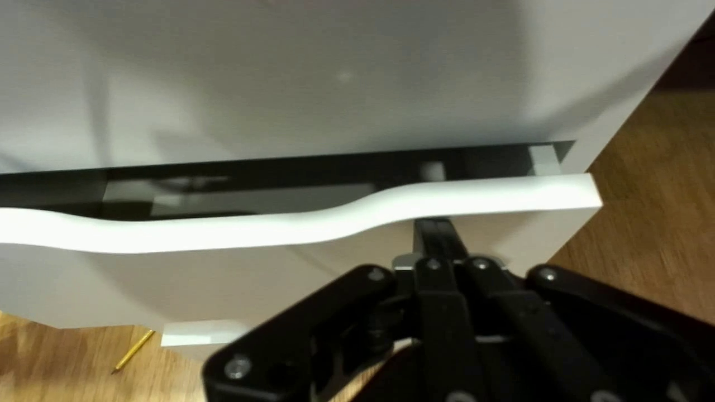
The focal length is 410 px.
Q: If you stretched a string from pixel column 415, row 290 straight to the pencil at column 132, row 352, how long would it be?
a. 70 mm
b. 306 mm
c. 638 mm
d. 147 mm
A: c
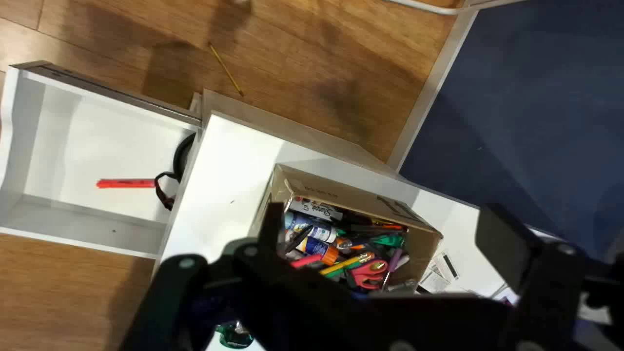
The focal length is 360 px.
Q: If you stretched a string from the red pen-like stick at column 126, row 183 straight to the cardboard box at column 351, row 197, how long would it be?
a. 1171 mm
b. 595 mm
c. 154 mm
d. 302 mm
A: b
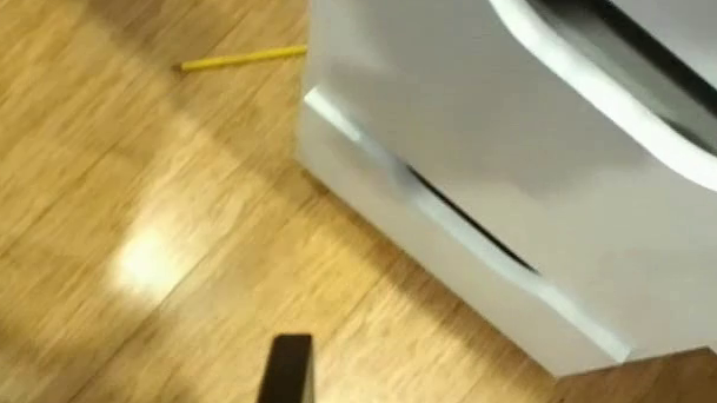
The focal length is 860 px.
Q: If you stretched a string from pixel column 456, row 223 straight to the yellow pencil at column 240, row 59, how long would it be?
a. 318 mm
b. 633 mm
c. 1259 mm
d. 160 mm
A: a
